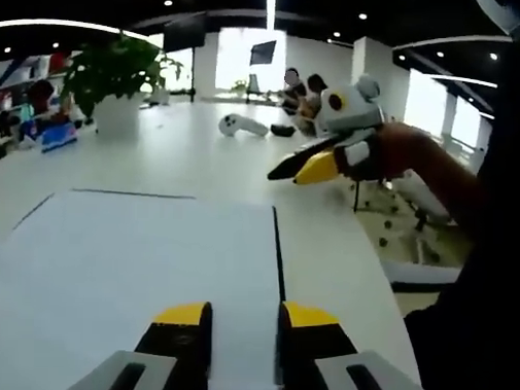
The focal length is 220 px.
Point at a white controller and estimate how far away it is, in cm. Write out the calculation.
Pixel: (242, 123)
Edge pixels: (218, 125), (264, 125)
Size in pixels = 264 - 218 = 46 px
True size ≈ 11.9 cm
Distance = focal length · true size / size in pixels = 220 · 11.9 / 46 = 56.9 cm
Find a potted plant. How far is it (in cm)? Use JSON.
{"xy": [113, 75], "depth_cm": 40.7}
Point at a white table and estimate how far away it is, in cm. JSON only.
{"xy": [201, 147], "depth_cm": 43.5}
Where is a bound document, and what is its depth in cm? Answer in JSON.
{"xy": [139, 250], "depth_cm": 16.2}
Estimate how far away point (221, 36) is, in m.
3.762
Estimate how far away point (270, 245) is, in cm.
18.0
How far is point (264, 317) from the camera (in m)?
0.123
